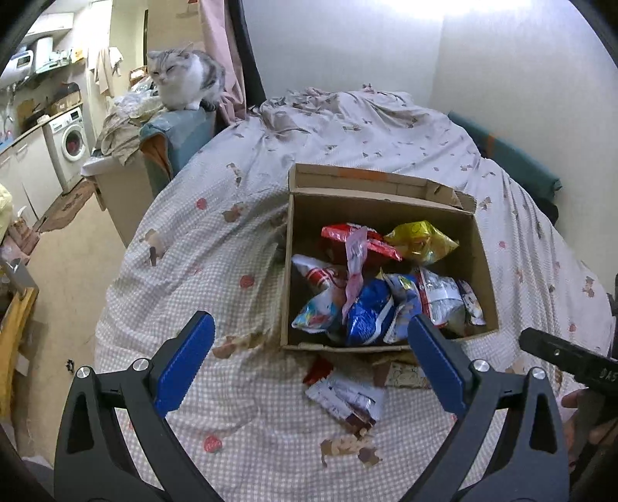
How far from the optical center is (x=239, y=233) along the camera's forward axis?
41.2 centimetres

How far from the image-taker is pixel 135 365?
5.9 centimetres

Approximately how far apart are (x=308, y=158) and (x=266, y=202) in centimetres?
29.6

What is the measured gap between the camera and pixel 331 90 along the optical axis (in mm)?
1342

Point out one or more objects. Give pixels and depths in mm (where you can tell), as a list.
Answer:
- cat [181, 81]: 388 mm
- blue bag [369, 315]: 276 mm
- red bag [340, 234]
- checked blanket [216, 270]: 349 mm
- yellow bag [421, 241]: 288 mm
- open cardboard box [309, 216]: 329 mm

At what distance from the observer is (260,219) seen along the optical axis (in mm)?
444

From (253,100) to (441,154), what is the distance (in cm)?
96.1

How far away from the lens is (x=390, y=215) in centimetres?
31.7

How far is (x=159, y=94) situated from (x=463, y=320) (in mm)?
778

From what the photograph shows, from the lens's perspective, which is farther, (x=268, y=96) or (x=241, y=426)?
(x=268, y=96)

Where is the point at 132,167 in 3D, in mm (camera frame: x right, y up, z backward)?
(-529, 240, -534)

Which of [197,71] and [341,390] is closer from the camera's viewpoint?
[341,390]

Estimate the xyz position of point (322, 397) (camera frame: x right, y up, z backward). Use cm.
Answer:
(1.4, -16.9, -22.9)

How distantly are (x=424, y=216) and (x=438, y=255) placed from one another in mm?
60

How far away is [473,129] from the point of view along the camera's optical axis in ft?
3.455

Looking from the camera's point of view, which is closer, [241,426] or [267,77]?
[241,426]

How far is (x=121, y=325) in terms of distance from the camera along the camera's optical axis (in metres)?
0.250

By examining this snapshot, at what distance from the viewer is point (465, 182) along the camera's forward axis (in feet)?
2.143
